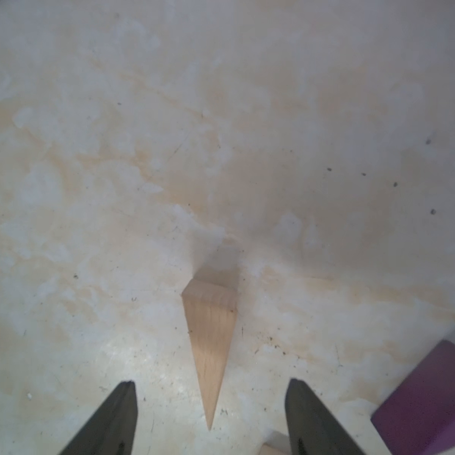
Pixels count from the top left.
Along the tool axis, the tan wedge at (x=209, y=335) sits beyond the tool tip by 3 centimetres.
